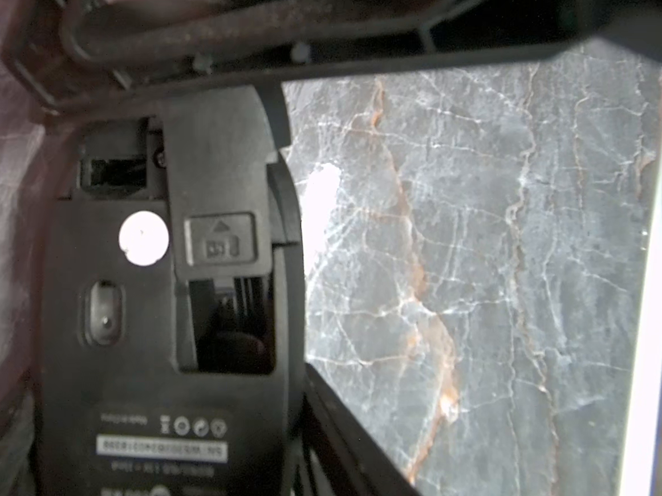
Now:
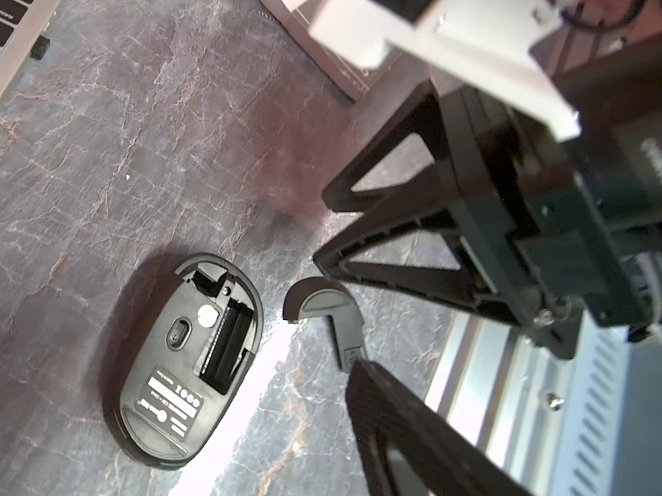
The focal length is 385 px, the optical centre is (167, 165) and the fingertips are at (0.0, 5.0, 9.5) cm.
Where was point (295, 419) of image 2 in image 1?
[432, 357]
